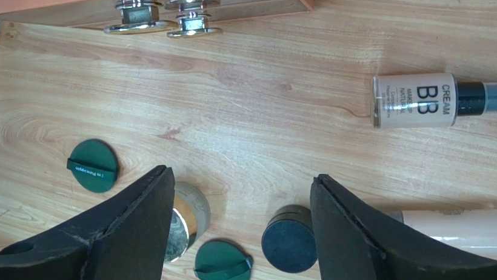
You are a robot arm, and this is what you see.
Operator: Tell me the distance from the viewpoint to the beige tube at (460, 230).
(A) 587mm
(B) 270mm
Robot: (B) 270mm
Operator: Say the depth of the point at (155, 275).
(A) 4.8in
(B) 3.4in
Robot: (A) 4.8in
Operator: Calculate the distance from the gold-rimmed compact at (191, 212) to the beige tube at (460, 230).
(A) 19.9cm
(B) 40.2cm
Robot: (A) 19.9cm
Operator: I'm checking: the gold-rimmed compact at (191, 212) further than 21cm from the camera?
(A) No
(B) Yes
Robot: (B) Yes
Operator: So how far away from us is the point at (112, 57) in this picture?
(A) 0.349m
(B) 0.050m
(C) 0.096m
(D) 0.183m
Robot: (A) 0.349m
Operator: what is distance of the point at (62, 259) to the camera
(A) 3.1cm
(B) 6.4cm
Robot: (B) 6.4cm
